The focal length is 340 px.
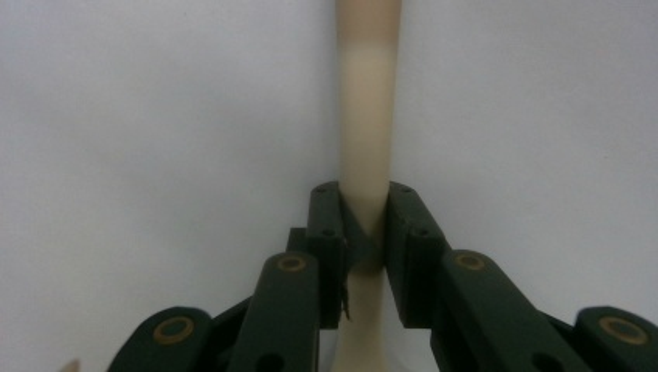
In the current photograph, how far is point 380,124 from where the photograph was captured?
0.081 m

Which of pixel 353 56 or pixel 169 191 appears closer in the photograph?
pixel 353 56

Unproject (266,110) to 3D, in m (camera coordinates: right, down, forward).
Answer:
(-0.020, -0.024, 0.107)

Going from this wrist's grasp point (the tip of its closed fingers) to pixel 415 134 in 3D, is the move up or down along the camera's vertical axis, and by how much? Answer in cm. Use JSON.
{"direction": "up", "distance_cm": 2.3}

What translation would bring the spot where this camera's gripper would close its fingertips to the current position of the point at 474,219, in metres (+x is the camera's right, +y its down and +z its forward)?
(0.040, 0.005, 0.001)

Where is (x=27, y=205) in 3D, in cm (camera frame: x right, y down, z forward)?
(-10.3, 0.7, 11.5)

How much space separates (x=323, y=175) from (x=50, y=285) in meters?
0.106

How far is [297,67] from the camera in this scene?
0.104m

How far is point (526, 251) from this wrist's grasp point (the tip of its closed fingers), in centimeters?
6.1

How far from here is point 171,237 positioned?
0.381 feet

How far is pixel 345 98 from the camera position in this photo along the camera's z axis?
0.262 ft

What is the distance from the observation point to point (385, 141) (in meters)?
0.082

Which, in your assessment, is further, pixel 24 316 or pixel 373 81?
pixel 24 316

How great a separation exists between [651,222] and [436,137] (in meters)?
0.079

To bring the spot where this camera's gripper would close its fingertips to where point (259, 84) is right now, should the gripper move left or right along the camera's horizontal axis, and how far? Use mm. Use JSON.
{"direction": "left", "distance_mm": 30}

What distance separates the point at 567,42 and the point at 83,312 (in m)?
0.187

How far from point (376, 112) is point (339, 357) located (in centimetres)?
7.3

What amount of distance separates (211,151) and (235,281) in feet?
0.151

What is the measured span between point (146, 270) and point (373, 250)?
0.083 m

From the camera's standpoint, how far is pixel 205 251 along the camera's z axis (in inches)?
4.60

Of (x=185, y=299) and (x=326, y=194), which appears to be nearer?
(x=326, y=194)

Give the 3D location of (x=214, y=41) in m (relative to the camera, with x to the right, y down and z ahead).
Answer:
(-0.035, -0.045, 0.103)

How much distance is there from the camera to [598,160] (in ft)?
0.357

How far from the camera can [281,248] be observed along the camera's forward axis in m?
0.116

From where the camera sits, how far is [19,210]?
0.115 meters
